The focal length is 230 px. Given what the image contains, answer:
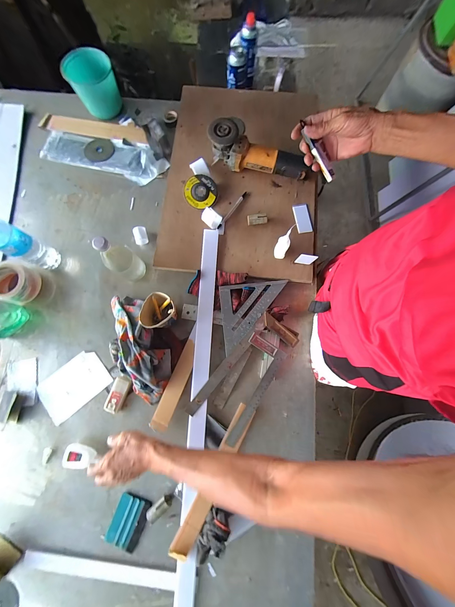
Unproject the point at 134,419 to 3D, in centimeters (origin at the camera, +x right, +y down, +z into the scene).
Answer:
(-22.6, 28.2, 55.6)

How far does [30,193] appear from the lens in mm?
680

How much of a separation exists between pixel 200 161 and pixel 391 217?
4.478ft

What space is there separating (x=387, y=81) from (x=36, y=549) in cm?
294.8

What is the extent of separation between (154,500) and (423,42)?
2.283 metres

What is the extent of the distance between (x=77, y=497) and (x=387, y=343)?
71.6 cm

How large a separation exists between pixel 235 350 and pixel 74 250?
1.731 ft

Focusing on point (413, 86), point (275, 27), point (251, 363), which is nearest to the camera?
point (251, 363)

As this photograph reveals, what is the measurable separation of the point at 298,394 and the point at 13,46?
1865mm

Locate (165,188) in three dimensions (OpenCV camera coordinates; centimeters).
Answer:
(-17.9, -33.0, 65.4)

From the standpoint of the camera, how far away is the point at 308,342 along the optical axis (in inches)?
22.72

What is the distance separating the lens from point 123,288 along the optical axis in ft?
2.004

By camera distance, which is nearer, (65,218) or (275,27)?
(65,218)

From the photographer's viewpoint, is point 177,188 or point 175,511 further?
point 177,188

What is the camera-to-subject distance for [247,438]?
20.93 inches

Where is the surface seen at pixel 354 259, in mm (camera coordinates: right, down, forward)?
(218, -76, 392)

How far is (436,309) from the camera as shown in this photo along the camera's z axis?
0.213 metres

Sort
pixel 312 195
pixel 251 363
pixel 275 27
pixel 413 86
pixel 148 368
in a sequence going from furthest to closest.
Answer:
pixel 413 86, pixel 275 27, pixel 312 195, pixel 251 363, pixel 148 368

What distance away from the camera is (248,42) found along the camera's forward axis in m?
0.798

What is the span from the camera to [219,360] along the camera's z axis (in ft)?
1.859

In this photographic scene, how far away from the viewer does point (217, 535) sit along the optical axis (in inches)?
17.98

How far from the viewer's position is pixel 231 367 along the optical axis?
55.2 cm
